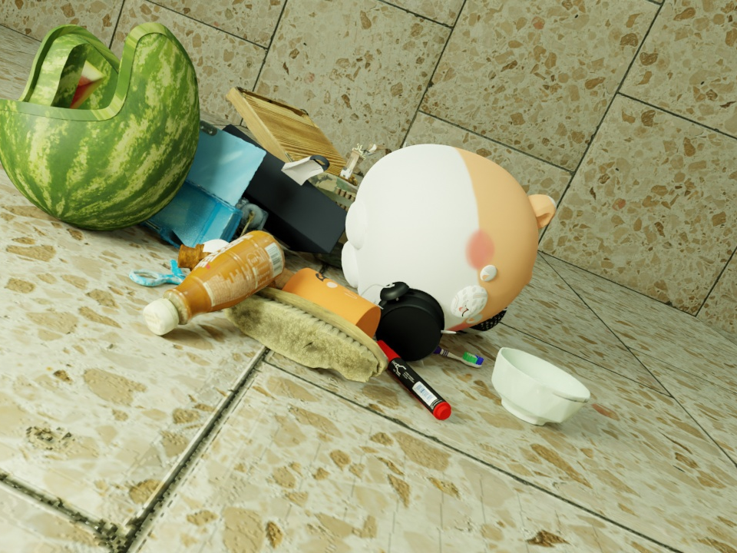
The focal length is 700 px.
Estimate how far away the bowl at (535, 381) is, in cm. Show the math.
Opposite edges: (497, 353), (588, 400)
Real size across the view ≈ 12.6 cm
Size in the image = sqrt((588 - 497)^2 + (400 - 353)^2) = 102 px
Distance from the camera = focal length * real size / size in the image = 700 * 12.6 / 102 = 86.5 cm
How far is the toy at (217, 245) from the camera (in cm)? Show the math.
Opposite edges: (178, 254), (284, 260)
Real size across the view ≈ 12.5 cm
Size in the image = sqrt((284 - 178)^2 + (260 - 254)^2) = 106 px
Distance from the camera = focal length * real size / size in the image = 700 * 12.5 / 106 = 82.5 cm
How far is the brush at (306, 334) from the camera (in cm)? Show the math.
Opposite edges: (241, 302), (382, 371)
Real size across the view ≈ 16.6 cm
Size in the image = sqrt((382 - 241)^2 + (371 - 302)^2) = 157 px
Distance from the camera = focal length * real size / size in the image = 700 * 16.6 / 157 = 74.0 cm
